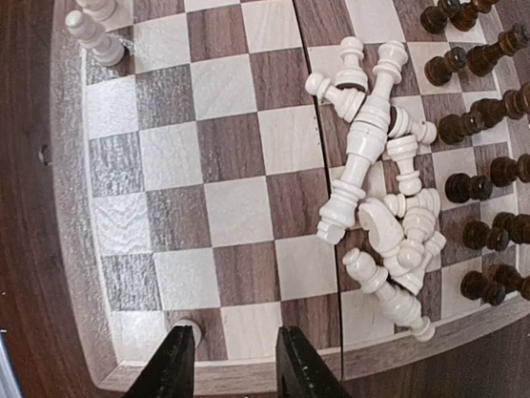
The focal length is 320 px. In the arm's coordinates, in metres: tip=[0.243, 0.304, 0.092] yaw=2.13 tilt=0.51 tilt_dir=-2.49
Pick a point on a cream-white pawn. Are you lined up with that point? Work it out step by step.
Cream-white pawn: at (401, 307)
Where the gripper would land: (240, 294)
Gap right in the picture: about 0.076 m
Gap up in the picture: about -0.009 m
Picture right, in the arm's axes = (cos(yaw), sin(yaw)) = (cos(2.13), sin(2.13)) = (-0.531, 0.848)
Picture up, in the arm's axes = (-sin(yaw), cos(yaw)) = (-0.848, -0.531)
Move = gap right * picture right + gap up * picture up = 0.076 * (-0.531, 0.848) + (-0.009) * (-0.848, -0.531) = (-0.033, 0.069) m
New position = tip + move = (0.243, 0.304) + (-0.033, 0.069) = (0.210, 0.373) m
Distance to move = sqrt((-0.033)^2 + 0.069^2) = 0.076 m
Lined up (within 0.02 m)? 0.076 >= 0.02, so no
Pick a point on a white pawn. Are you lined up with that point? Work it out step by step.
White pawn: at (107, 50)
Where the gripper would land: (240, 294)
Gap right in the picture: about -0.064 m
Gap up in the picture: about 0.122 m
Picture right, in the arm's axes = (cos(yaw), sin(yaw)) = (cos(2.13), sin(2.13)) = (-0.531, 0.848)
Picture up, in the arm's axes = (-sin(yaw), cos(yaw)) = (-0.848, -0.531)
Move = gap right * picture right + gap up * picture up = -0.064 * (-0.531, 0.848) + 0.122 * (-0.848, -0.531) = (-0.069, -0.119) m
New position = tip + move = (0.243, 0.304) + (-0.069, -0.119) = (0.174, 0.185) m
Distance to move = sqrt((-0.069)^2 + (-0.119)^2) = 0.138 m
Lined up (within 0.02 m)? 0.138 >= 0.02, so no
